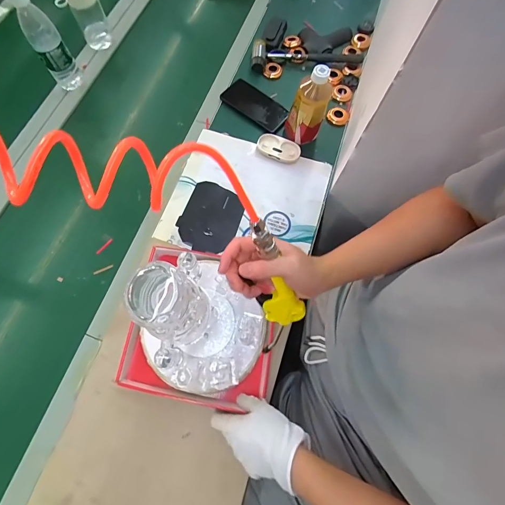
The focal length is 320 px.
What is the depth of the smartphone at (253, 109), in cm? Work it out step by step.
Opposite edges: (227, 88), (282, 126)
True size across the line of sight ≈ 16.2 cm
Apparent size = √((282 − 227)² + (126 − 88)²) = 67 px
Distance = focal length × true size / apparent size = 320 × 16.2 / 67 = 77.4 cm
